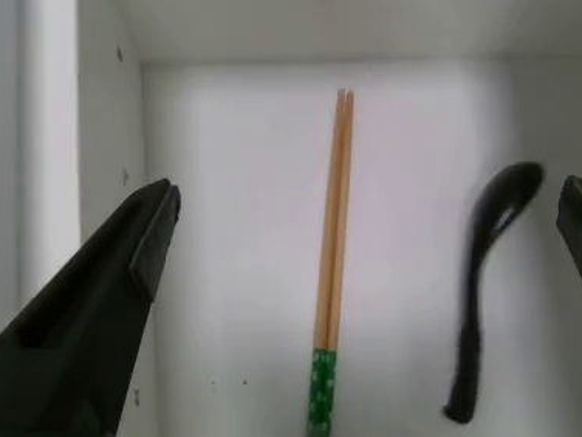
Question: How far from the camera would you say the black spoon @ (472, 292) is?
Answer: The camera is 28.8 centimeters from the black spoon @ (472, 292).

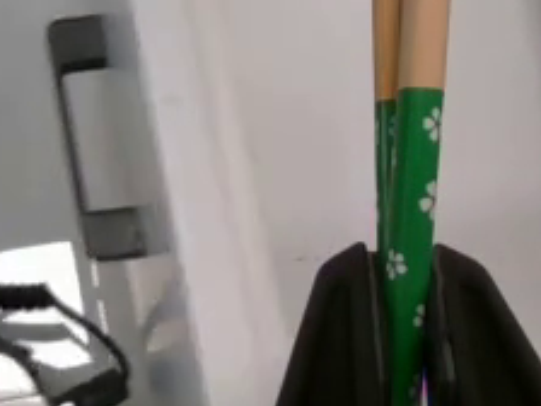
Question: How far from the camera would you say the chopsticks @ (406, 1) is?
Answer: The camera is 10.6 centimeters from the chopsticks @ (406, 1).

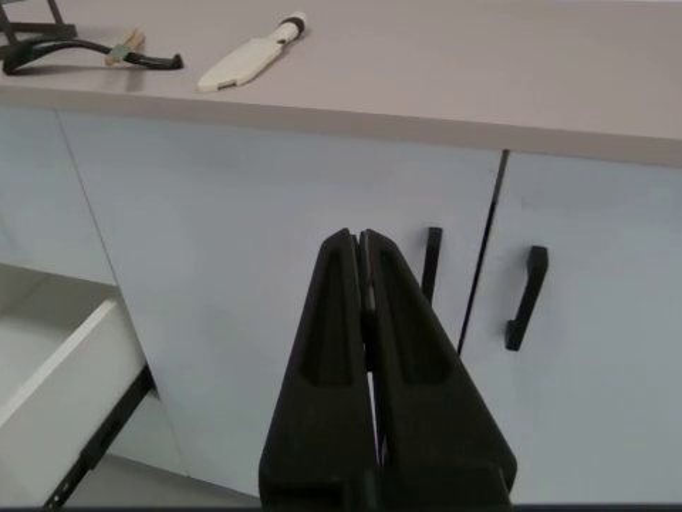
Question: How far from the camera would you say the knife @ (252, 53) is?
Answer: The camera is 43.1 centimeters from the knife @ (252, 53).

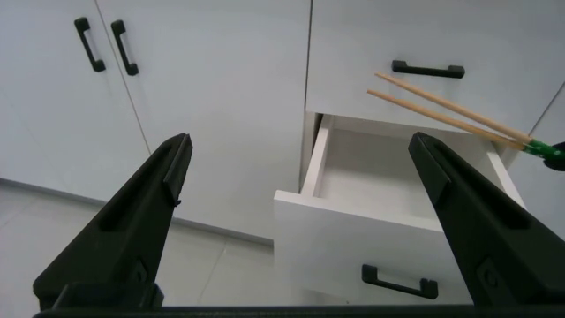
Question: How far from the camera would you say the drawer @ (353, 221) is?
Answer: The camera is 35.9 centimeters from the drawer @ (353, 221).

